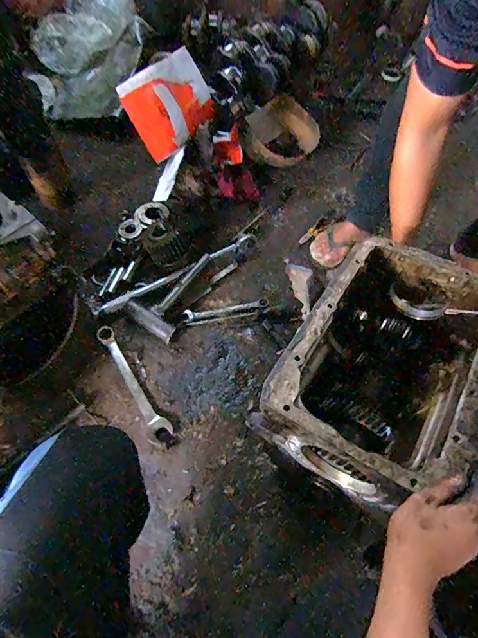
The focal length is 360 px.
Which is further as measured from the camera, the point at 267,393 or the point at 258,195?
the point at 258,195

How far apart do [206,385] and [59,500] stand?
0.420 metres

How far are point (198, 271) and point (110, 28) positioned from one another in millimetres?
1086

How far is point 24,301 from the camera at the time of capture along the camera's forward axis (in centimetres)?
71.1

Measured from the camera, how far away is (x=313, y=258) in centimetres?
100.0

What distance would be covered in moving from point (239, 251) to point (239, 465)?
1.792 ft

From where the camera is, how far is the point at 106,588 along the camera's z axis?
0.424 metres

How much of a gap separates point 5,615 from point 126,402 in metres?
0.455

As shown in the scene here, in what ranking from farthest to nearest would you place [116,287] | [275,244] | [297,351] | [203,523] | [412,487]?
[275,244], [116,287], [203,523], [297,351], [412,487]

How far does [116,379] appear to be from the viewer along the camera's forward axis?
0.829 meters

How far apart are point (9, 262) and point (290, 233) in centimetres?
73.1

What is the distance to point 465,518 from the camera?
14.28 inches

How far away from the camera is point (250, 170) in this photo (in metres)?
1.161

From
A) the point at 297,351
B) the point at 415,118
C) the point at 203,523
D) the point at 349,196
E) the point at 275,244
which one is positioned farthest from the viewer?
the point at 349,196

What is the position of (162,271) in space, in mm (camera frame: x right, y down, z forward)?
(-200, -125, 948)

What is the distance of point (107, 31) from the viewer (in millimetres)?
1331

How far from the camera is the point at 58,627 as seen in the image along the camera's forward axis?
1.259 ft

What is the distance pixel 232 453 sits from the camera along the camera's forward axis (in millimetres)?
756

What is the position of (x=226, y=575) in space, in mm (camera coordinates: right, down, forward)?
(-23, 463, 656)

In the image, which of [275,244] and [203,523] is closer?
[203,523]

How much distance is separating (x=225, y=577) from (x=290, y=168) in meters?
1.110

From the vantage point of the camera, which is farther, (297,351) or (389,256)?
(389,256)

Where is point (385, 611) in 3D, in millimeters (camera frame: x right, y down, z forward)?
(137, 275, 342)
